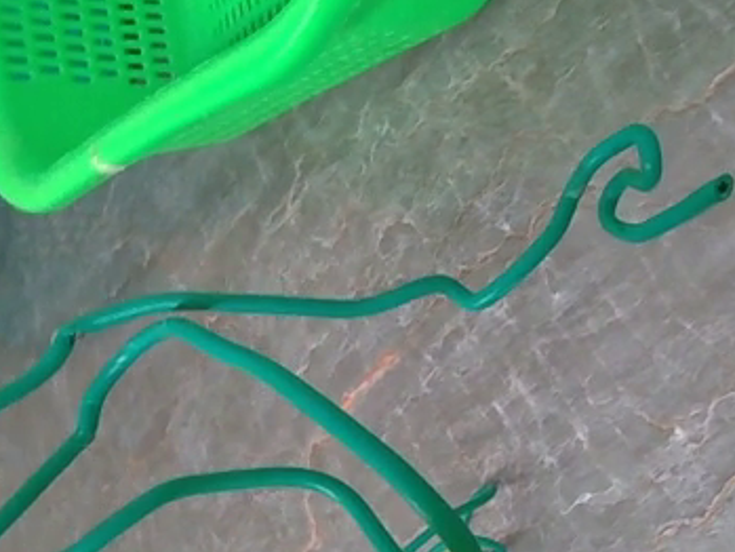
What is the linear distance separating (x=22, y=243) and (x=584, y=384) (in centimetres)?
45.4

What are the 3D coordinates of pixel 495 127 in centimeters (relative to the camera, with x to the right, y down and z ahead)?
(4.5, -5.2, 28.4)

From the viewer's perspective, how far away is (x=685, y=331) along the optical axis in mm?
234

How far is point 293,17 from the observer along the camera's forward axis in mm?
207

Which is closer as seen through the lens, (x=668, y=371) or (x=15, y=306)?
(x=668, y=371)

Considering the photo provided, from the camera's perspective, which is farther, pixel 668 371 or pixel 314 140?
pixel 314 140

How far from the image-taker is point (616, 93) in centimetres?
24.8

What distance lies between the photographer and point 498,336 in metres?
0.288

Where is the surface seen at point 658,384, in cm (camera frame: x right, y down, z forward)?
(8.9, 3.3, 24.2)

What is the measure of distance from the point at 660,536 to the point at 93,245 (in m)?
0.383

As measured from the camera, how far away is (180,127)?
252 millimetres

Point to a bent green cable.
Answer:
[289,306]

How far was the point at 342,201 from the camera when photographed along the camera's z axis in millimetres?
346

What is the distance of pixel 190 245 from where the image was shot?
435 millimetres

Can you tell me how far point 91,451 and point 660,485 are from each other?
0.395 m

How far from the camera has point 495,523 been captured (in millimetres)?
294

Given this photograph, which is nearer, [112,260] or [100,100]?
[100,100]

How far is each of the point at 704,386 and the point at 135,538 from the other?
37.8 centimetres
